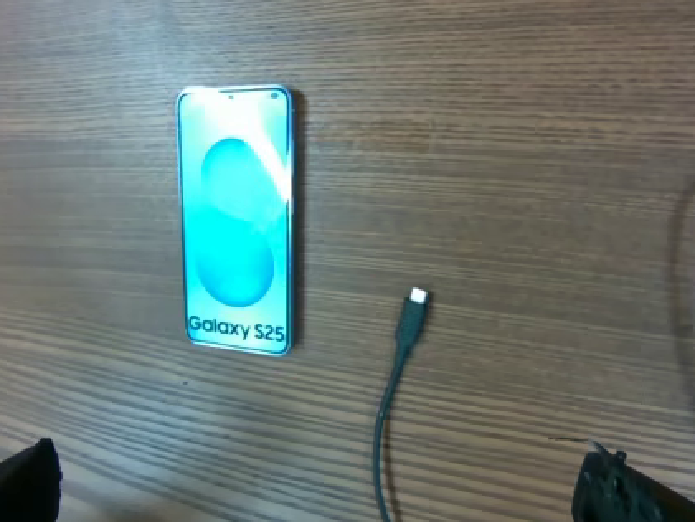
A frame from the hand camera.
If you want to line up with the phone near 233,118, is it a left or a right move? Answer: Left.
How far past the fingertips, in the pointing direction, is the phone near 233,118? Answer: Approximately 228 mm.
